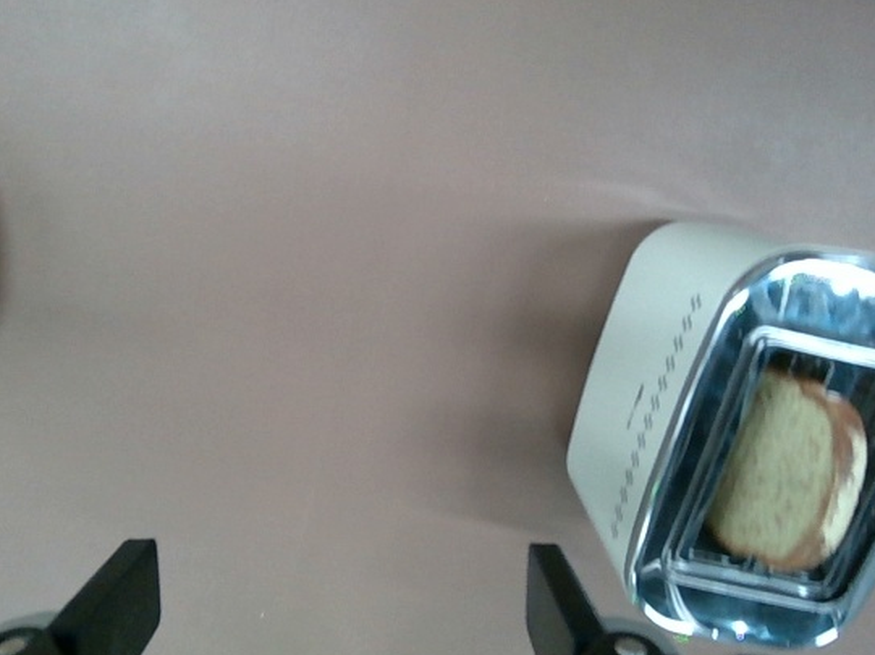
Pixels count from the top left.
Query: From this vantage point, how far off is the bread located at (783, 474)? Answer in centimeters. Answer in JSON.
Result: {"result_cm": 34.4}
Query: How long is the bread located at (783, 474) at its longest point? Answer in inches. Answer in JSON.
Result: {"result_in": 4.1}
